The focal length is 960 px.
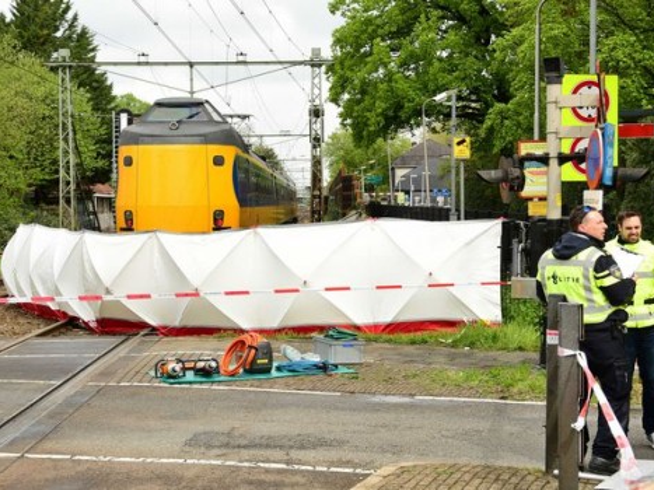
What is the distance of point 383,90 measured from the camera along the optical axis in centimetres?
3732

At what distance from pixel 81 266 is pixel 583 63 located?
770 inches

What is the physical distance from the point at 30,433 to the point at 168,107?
42.6 feet

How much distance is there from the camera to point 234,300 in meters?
14.7

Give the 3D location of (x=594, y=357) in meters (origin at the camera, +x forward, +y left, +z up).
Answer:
(6.73, -1.87, -0.79)

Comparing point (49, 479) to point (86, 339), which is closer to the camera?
point (49, 479)

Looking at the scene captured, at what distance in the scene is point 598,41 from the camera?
28752 millimetres

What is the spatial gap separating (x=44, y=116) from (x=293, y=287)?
162ft

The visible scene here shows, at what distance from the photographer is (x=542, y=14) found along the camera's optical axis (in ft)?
99.3

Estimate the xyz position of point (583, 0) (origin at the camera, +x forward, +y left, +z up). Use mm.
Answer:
(23701, -6293, 6001)

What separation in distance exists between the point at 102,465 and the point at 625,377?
151 inches

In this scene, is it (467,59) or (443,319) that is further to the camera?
(467,59)

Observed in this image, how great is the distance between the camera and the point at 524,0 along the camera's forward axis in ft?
102

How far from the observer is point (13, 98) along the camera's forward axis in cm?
5081

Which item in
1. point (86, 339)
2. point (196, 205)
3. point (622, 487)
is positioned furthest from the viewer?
point (196, 205)

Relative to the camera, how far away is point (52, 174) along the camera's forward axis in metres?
59.7

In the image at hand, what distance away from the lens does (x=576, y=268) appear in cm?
671

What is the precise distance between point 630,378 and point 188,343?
25.8 ft

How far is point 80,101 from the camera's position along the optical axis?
62934 mm

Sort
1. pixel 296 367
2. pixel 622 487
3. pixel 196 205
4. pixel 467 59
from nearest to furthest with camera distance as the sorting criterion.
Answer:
1. pixel 622 487
2. pixel 296 367
3. pixel 196 205
4. pixel 467 59

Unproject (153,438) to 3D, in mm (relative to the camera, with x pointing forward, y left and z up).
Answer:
(7950, 1432, -1599)

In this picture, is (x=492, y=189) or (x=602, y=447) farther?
(x=492, y=189)

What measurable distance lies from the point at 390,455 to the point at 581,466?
143 cm
